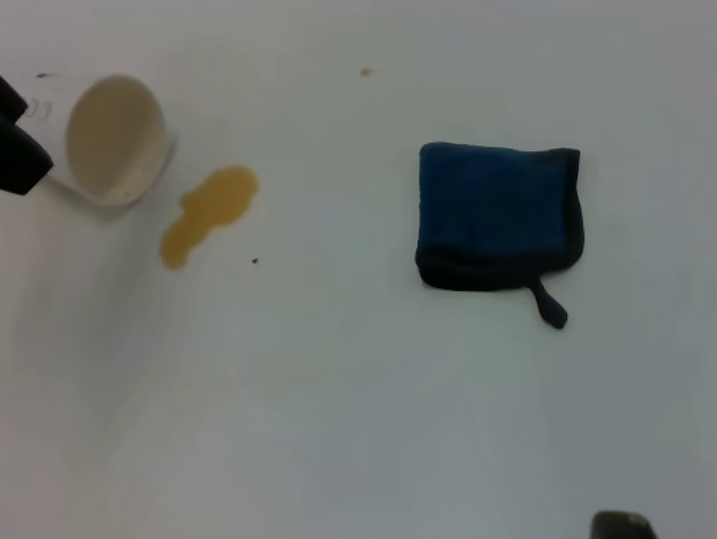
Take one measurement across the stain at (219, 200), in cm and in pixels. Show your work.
Actual size ≈ 8.8 cm
Endpoints: (159, 251), (252, 173)
Size in pixels = √((252 - 159)² + (251 - 173)²) = 121 px
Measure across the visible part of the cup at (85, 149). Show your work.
Actual size ≈ 7.7 cm
Endpoints: (85, 196), (87, 76)
Size in pixels = √((87 - 85)² + (196 - 76)²) = 120 px
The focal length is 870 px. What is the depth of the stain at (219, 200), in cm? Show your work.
Distance = focal length × actual size / size in pixels = 870 × 8.8 / 121 = 63.3 cm
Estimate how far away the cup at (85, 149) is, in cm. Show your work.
Distance = focal length × actual size / size in pixels = 870 × 7.7 / 120 = 55.8 cm
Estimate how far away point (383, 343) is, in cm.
55.4
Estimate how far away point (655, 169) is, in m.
0.62
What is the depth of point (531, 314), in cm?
56.2
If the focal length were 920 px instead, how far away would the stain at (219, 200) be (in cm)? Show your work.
Distance = focal length × actual size / size in pixels = 920 × 8.8 / 121 = 66.9 cm
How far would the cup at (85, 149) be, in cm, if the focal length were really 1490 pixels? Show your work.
Distance = focal length × actual size / size in pixels = 1490 × 7.7 / 120 = 95.6 cm
